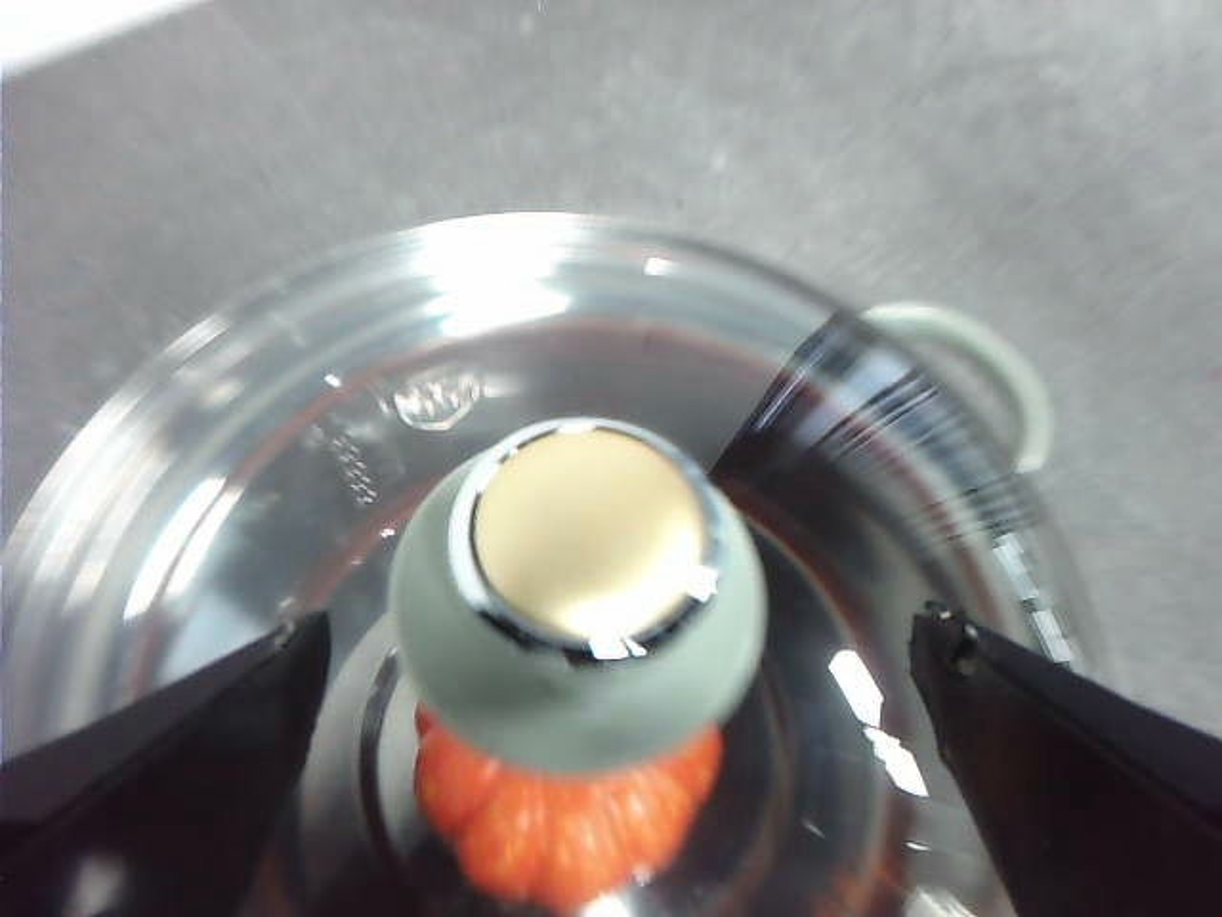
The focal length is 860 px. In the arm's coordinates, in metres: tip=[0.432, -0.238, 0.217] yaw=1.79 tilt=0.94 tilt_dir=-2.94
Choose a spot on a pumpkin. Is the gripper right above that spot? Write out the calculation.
Pumpkin: at (566, 833)
Spot straight below the gripper: (621, 678)
Error right in the image ≈ -0.012 m
Error up in the image ≈ -0.011 m
Image right, in the arm's axes = (cos(yaw), sin(yaw)) = (cos(1.79), sin(1.79)) = (-0.217, 0.976)
Image up, in the arm's axes = (-sin(yaw), cos(yaw)) = (-0.976, -0.217)
Move = error right · image right + error up · image up = -0.012 · (-0.217, 0.976) + (-0.011) · (-0.976, -0.217) = (0.013, -0.009) m
Goal = tip + move = (0.432, -0.238) + (0.013, -0.009) = (0.445, -0.247) m
Length of the move = √(0.013² + (-0.009)²) = 0.016 m
Lined up (within 0.02 m)? 0.016 < 0.02, so yes
